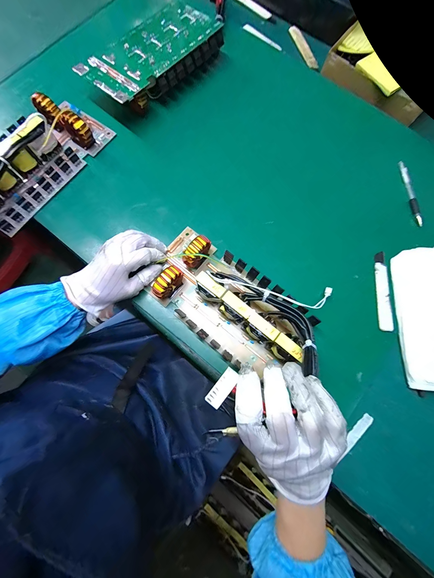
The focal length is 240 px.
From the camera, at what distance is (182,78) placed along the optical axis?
45.5cm

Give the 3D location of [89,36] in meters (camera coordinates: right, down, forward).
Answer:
(-0.292, -0.578, 0.552)

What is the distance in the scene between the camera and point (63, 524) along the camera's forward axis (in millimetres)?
168

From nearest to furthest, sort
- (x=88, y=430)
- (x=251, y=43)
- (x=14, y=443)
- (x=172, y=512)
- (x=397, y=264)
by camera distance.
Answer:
(x=14, y=443) → (x=88, y=430) → (x=172, y=512) → (x=397, y=264) → (x=251, y=43)

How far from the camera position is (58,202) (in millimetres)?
427

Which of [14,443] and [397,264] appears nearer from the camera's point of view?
[14,443]

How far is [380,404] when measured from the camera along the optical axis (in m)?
0.370

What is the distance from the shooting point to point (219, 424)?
433 mm

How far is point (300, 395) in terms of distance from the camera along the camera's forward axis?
0.202 m

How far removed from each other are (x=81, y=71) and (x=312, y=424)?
625 mm

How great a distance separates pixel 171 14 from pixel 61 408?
2.311 ft

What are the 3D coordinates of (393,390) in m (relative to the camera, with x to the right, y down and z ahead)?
(0.272, 0.156, 0.372)

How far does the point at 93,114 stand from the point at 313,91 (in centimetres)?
46.4

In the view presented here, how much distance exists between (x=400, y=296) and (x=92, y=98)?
0.682 meters

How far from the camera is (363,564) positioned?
71.2 centimetres

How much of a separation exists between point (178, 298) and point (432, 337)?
396 millimetres

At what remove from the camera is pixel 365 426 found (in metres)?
0.355

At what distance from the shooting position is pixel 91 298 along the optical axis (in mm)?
348

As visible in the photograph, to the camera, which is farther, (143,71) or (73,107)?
(73,107)

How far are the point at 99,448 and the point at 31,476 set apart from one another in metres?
0.070

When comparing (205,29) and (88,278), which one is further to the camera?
(205,29)

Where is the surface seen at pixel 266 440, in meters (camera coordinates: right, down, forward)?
(0.041, 0.127, 0.202)

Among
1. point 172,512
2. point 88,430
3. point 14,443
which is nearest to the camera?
point 14,443
